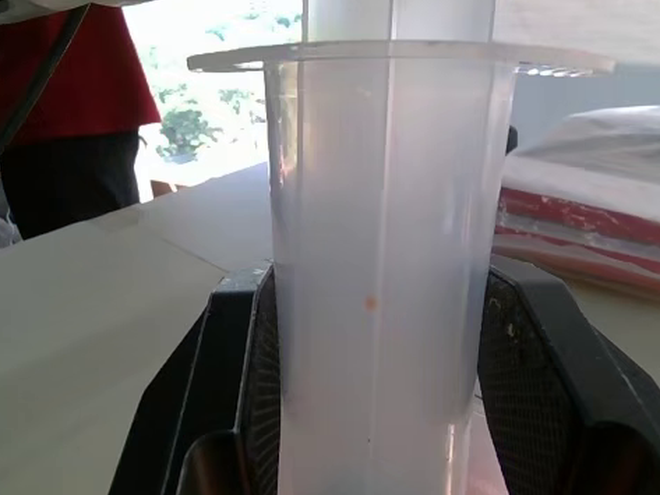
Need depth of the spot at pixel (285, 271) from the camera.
Approximately 8.6cm.
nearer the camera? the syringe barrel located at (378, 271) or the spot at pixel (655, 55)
Should be the syringe barrel located at (378, 271).
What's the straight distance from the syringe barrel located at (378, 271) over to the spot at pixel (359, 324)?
Around 0.9cm.
